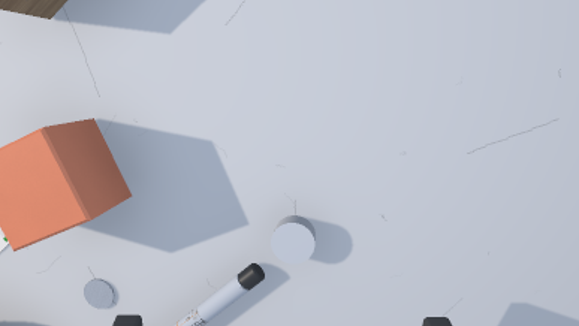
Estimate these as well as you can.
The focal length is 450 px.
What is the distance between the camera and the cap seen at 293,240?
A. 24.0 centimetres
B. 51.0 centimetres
A
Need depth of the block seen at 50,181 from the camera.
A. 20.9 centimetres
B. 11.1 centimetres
A
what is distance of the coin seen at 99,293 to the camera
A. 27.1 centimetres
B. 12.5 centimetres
A
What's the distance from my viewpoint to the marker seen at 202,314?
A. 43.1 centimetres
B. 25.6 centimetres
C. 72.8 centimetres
B
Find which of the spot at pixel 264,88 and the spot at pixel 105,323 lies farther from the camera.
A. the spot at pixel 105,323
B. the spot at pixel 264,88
A
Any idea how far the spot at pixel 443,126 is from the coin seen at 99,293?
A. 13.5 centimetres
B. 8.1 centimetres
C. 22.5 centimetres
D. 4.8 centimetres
C
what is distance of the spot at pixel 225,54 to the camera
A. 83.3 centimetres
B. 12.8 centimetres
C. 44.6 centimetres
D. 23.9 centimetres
D
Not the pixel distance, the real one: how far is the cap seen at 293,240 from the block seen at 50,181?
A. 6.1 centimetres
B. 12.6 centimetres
B
